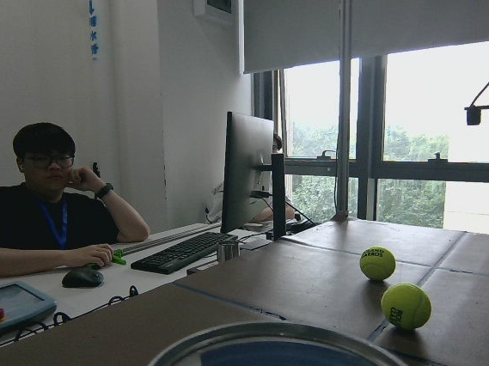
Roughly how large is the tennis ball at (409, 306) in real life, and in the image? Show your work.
Actual span ≈ 6.8 cm
Opposite edges: (381, 306), (430, 306)
Span in pixels = 430 - 381 = 49 px
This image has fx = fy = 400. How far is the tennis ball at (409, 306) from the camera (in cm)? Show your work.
Distance = focal length · actual span / span in pixels = 400 · 6.8 / 49 = 55.5 cm
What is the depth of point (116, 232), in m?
1.524
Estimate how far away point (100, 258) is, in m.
1.215
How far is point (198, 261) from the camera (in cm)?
126.6
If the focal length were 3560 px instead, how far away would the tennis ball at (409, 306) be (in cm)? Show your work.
Distance = focal length · actual span / span in pixels = 3560 · 6.8 / 49 = 494.0 cm
